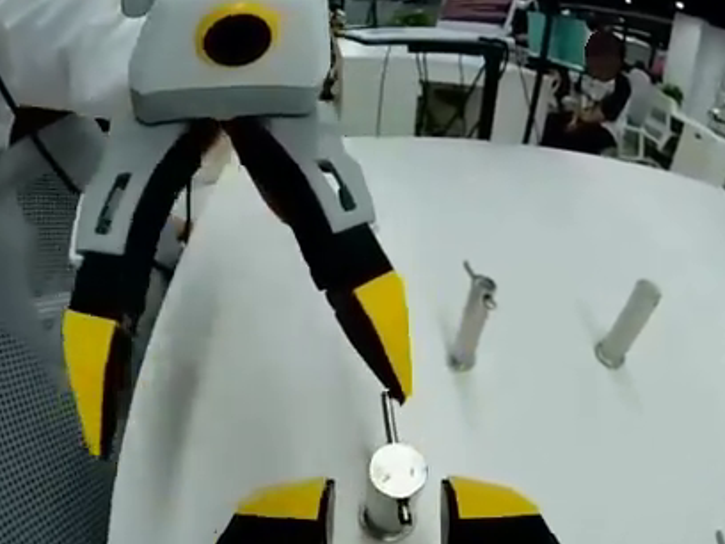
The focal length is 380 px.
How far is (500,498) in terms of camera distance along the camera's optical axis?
8.2cm

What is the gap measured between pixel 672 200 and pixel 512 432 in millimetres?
598

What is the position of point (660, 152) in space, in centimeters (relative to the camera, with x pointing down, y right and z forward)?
(-120.6, 270.5, 255.6)

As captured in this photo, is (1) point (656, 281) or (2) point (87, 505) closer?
(2) point (87, 505)

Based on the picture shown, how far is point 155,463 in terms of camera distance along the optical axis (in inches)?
6.37

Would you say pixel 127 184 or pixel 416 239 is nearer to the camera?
pixel 127 184

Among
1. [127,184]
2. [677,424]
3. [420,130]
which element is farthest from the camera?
[420,130]

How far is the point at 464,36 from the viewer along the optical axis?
0.550m

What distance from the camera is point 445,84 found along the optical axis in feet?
6.187

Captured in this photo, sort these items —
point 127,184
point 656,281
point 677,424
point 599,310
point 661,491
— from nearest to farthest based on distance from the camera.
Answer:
point 127,184, point 661,491, point 677,424, point 599,310, point 656,281

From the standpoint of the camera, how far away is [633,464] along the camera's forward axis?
0.517 feet

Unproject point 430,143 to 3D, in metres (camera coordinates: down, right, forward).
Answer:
(-0.199, 0.103, 0.551)

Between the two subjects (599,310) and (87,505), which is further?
(599,310)

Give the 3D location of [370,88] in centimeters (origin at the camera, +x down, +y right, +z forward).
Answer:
(-101.0, 4.1, 189.7)

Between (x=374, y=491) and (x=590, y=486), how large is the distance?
134 mm

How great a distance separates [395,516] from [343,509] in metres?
0.049

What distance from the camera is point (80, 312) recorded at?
97 millimetres

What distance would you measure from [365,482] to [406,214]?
0.859ft

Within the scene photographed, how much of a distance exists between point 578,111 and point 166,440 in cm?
250.9

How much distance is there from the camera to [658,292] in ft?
0.600

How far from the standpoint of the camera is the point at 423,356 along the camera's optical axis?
0.745 feet

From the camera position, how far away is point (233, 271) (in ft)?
0.960

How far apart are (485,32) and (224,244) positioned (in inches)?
23.36
